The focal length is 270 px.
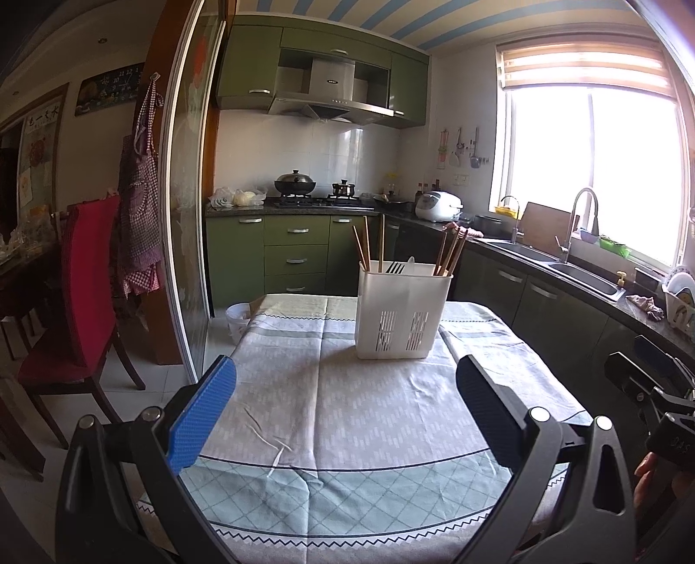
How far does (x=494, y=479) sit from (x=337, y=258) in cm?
189.2

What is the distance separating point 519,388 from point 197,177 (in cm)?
174.9

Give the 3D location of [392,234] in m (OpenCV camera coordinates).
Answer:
(0.335, -0.363, 1.882)

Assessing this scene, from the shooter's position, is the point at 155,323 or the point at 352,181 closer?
the point at 155,323

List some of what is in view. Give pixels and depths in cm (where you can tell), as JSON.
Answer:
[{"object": "white slotted utensil holder", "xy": [402, 310], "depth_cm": 41.2}, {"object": "red chair", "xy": [83, 295]}, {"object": "small white bin", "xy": [239, 316], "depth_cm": 164.7}, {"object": "wok", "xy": [296, 184], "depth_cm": 186.7}, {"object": "sliding glass door", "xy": [187, 217]}, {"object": "dark fork", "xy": [394, 268]}]

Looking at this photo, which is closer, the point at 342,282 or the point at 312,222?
the point at 312,222

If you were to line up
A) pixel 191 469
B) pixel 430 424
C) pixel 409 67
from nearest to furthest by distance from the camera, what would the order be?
pixel 191 469 < pixel 430 424 < pixel 409 67

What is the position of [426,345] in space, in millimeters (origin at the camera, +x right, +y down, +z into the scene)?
(143, 108, 447)

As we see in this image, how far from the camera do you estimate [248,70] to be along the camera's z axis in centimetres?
137.4

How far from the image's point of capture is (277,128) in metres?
1.981

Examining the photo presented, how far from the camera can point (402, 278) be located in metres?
0.389

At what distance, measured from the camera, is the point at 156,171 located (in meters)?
0.894

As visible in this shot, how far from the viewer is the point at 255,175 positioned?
2.067 meters

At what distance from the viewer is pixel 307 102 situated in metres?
1.640

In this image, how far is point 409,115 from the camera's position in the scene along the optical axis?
76.87 inches

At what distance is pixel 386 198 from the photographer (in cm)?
203.9

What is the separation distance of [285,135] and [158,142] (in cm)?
139.8

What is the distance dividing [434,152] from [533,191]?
0.987 meters
